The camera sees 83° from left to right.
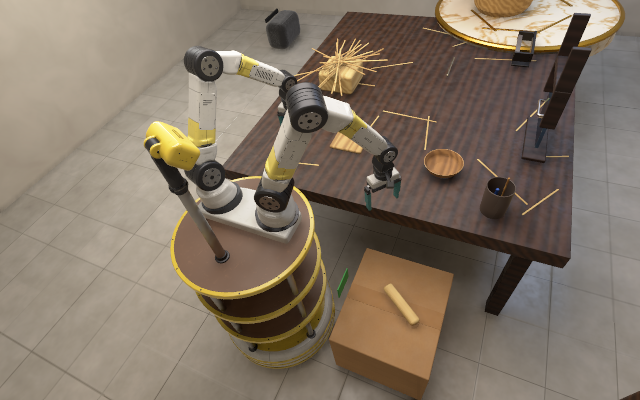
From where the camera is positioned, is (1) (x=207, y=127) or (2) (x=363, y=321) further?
(2) (x=363, y=321)

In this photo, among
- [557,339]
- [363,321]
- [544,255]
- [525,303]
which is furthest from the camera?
[525,303]

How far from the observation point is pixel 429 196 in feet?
5.460

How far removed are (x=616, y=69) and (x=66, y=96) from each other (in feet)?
16.129

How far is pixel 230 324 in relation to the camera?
5.499 feet

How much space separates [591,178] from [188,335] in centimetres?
283.0

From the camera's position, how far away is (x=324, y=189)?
1.770 m

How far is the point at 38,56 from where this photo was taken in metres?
2.982

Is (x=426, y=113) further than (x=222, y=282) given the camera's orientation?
Yes

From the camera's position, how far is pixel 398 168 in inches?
70.86

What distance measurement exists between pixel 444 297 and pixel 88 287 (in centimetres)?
225.5

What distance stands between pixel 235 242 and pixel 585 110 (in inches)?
120.14

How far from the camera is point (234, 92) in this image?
3751 mm

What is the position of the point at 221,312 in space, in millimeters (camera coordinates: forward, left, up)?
(1471, 398, -455)

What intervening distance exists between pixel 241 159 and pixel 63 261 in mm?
1669

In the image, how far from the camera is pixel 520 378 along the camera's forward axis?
5.856ft

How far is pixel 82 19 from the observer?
126.89 inches

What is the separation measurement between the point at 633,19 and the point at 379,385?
4082mm

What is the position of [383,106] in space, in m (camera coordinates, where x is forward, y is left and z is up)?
(2.133, -0.372, 0.548)

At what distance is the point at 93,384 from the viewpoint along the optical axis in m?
2.016

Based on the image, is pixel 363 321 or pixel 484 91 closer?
pixel 363 321

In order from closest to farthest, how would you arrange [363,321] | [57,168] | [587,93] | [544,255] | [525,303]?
1. [544,255]
2. [363,321]
3. [525,303]
4. [587,93]
5. [57,168]

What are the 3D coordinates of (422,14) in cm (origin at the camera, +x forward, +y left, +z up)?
(418.2, -117.9, 213.3)
